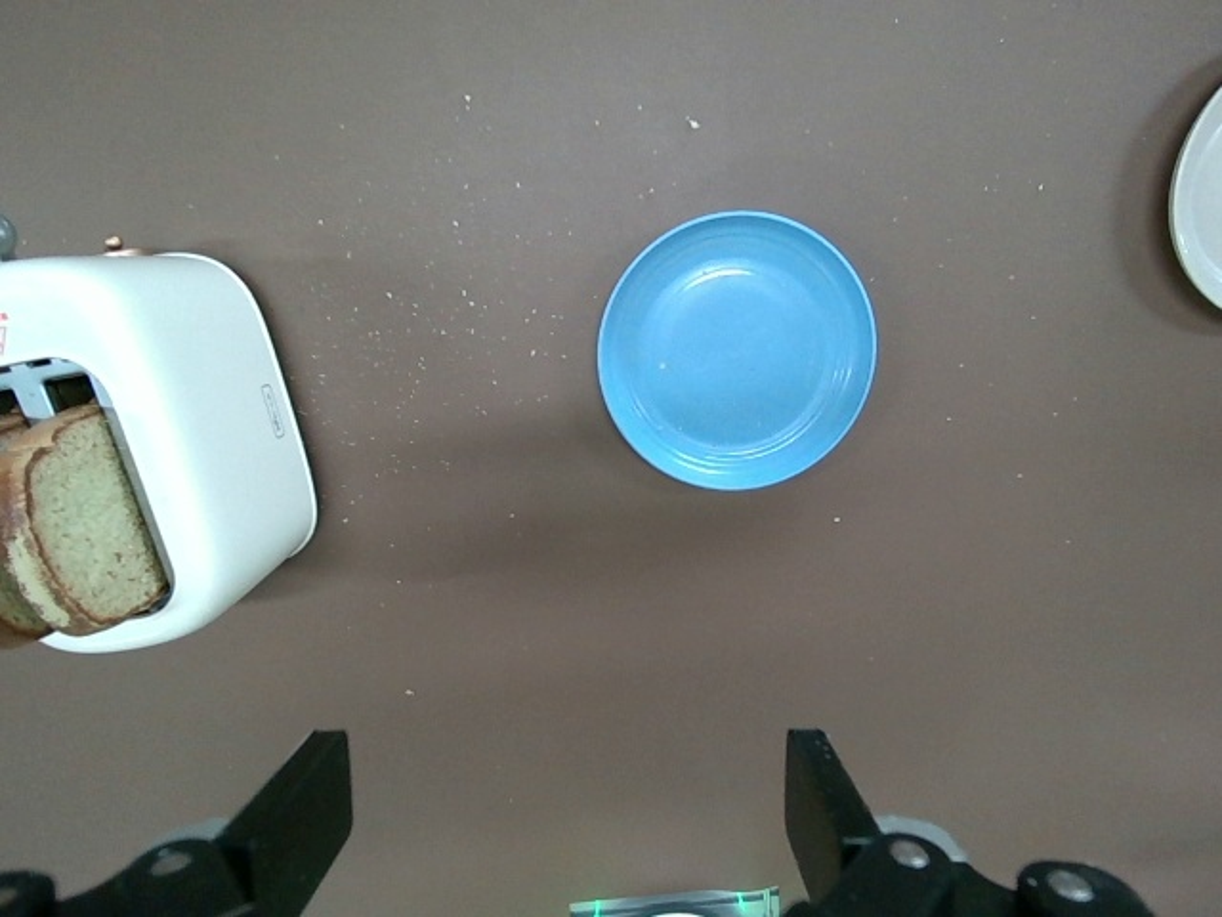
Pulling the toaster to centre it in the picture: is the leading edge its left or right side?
right

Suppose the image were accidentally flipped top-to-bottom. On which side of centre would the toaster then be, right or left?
left

